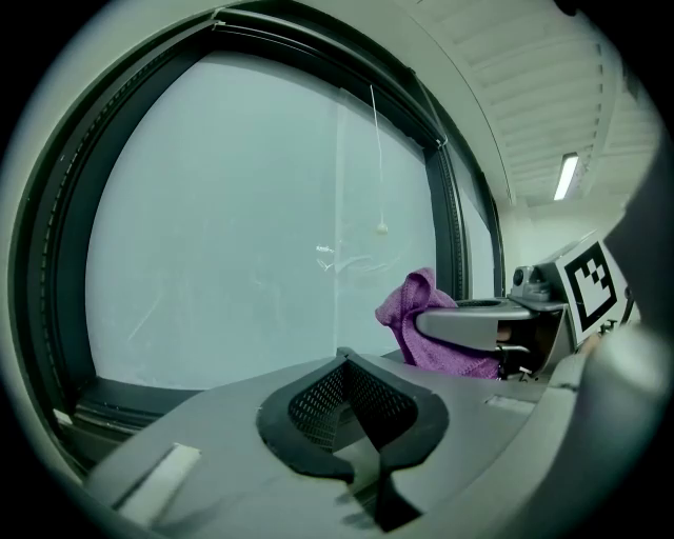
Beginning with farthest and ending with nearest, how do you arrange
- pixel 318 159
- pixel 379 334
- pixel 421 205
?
pixel 421 205 > pixel 379 334 > pixel 318 159

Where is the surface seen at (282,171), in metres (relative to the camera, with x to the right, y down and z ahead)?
(-0.093, -0.166, 0.234)

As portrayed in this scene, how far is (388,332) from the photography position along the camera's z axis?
1.116 feet

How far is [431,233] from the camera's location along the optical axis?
1.570 feet

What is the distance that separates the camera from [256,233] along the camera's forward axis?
211 millimetres

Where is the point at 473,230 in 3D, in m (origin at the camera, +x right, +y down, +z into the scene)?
(0.946, -0.279, 0.901)

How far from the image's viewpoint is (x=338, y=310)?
27.6cm

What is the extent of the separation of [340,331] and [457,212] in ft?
1.697

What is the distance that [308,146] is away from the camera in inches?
10.24

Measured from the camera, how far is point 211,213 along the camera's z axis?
0.177 meters

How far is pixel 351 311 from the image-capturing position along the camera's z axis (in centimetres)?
29.0

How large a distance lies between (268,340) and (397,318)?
181 mm

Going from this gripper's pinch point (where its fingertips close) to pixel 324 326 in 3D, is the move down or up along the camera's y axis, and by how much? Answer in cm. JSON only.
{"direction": "down", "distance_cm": 4.4}

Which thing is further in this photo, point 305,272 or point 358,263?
point 358,263

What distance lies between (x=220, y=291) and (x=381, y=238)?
31.8 cm

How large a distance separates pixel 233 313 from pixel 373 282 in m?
0.255

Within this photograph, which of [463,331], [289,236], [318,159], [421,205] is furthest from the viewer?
[421,205]

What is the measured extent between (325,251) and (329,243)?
1.5cm

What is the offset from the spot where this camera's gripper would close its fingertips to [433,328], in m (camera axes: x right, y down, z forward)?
(0.079, 0.001, 0.018)

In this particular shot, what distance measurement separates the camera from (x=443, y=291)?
0.453 m

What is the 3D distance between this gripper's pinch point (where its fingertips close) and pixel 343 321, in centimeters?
17.5

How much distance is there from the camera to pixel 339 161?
0.979ft

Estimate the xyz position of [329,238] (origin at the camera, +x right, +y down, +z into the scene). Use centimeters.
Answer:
(-1.6, -5.5, 27.5)

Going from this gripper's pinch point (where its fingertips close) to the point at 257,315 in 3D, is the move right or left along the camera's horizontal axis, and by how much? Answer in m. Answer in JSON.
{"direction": "left", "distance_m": 0.122}

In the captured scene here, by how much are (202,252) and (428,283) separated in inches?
10.33

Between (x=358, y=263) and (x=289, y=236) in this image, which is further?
(x=358, y=263)

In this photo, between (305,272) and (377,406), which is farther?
(305,272)
